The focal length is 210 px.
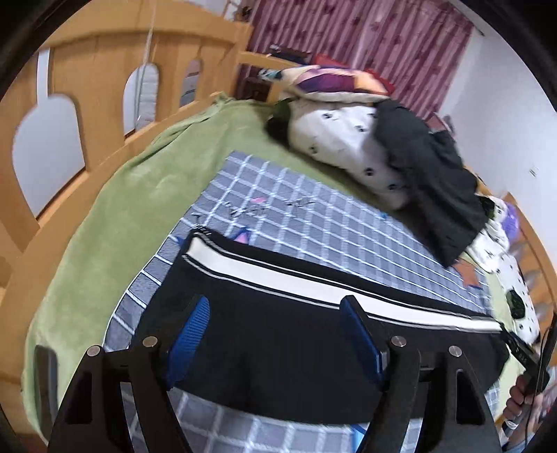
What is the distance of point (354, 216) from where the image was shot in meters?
0.47

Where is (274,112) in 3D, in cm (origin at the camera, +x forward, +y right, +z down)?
(61.8, 0.0, -42.8)

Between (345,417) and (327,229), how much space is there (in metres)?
0.34

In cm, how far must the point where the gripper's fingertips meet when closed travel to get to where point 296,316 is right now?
15.6

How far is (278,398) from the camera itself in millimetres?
203

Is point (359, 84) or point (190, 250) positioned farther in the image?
point (359, 84)

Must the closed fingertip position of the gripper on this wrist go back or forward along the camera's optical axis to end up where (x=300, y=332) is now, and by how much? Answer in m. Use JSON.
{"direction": "forward", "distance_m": 0.130}

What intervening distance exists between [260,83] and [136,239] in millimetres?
1537

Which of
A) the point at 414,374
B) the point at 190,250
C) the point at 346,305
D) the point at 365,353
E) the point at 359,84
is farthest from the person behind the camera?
the point at 359,84

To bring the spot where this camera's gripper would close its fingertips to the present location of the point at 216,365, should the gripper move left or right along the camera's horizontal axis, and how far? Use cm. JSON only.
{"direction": "left", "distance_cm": 6.7}

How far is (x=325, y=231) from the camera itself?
0.42 m

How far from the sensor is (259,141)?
60.0cm

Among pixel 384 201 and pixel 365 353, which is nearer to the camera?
pixel 365 353

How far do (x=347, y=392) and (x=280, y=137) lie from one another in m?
0.67

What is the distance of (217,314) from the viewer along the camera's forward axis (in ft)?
0.80

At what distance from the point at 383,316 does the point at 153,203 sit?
44.5cm

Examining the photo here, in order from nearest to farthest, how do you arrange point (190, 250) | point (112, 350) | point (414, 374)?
point (414, 374) → point (112, 350) → point (190, 250)

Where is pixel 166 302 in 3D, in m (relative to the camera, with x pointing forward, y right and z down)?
(0.228, -0.131, 0.073)

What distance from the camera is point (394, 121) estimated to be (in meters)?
0.43

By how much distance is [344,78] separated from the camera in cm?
46.7

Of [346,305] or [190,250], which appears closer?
[346,305]

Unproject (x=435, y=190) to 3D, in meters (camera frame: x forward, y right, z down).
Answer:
(0.435, 0.422, -0.136)

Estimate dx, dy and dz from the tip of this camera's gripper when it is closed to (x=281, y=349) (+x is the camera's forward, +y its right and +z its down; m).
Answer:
(0.112, 0.009, 0.098)

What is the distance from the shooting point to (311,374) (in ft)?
0.76

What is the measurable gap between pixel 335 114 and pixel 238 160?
1.034ft

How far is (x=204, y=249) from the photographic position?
0.946 feet

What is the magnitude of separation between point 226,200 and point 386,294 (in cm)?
34.3
